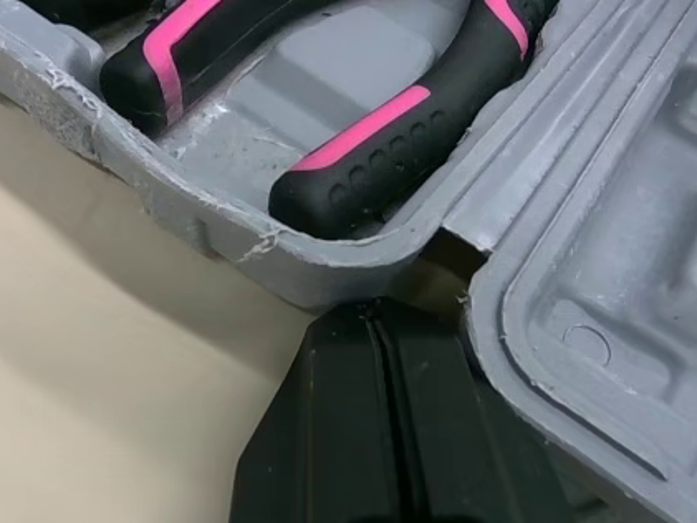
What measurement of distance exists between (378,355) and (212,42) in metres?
0.063

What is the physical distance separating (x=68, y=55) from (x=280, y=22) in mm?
40

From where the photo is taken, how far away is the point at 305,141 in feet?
0.361

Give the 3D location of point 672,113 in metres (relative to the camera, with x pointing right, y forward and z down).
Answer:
(0.063, 0.127, -0.029)

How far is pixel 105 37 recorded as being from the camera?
11.8 cm

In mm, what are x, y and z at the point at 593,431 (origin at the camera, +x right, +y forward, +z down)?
(28, 74, 19)

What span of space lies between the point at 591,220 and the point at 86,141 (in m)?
0.082

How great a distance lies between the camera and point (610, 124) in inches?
4.26

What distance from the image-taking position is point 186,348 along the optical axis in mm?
95

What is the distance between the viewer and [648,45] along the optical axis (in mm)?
125

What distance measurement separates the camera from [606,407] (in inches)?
3.08

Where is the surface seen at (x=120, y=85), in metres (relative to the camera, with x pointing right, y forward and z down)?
(-0.035, 0.098, -0.027)

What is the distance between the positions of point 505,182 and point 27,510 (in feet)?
0.257

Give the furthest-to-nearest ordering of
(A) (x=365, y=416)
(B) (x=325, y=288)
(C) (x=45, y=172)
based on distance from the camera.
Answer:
(C) (x=45, y=172) → (B) (x=325, y=288) → (A) (x=365, y=416)

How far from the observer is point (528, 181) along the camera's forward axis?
0.096 m

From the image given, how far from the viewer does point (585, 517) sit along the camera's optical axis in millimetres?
81

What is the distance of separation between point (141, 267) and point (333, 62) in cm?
5.1

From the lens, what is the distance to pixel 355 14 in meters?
0.127

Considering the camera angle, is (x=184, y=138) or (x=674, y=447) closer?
(x=674, y=447)

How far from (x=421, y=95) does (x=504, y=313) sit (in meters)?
0.041

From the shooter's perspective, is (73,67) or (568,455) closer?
(568,455)

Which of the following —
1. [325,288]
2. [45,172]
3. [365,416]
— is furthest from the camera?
[45,172]

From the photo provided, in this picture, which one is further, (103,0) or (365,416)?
(103,0)
